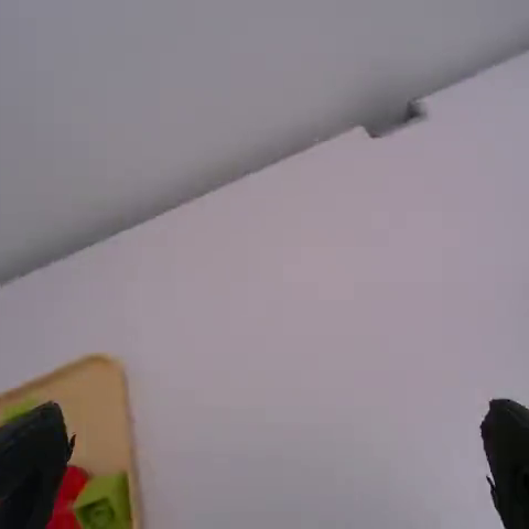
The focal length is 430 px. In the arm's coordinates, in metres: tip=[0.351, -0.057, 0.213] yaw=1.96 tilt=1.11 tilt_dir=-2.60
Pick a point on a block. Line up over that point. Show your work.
Block: pixel (103, 506)
Going straight down, the gripper lands at: (383, 527)
Offset right in the picture: about -0.202 m
Offset up in the picture: about 0.016 m
Picture right, in the arm's axes = (cos(yaw), sin(yaw)) = (cos(1.96), sin(1.96)) = (-0.379, 0.925)
Picture up, in the arm's axes = (-sin(yaw), cos(yaw)) = (-0.925, -0.379)
Move = offset right * picture right + offset up * picture up = -0.202 * (-0.379, 0.925) + 0.016 * (-0.925, -0.379) = (0.062, -0.193) m
New position = tip + move = (0.351, -0.057) + (0.062, -0.193) = (0.413, -0.250) m
Length of the move = sqrt(0.062^2 + (-0.193)^2) = 0.203 m
Lined up before moving (within 0.02 m)? 0.203 >= 0.02, so no
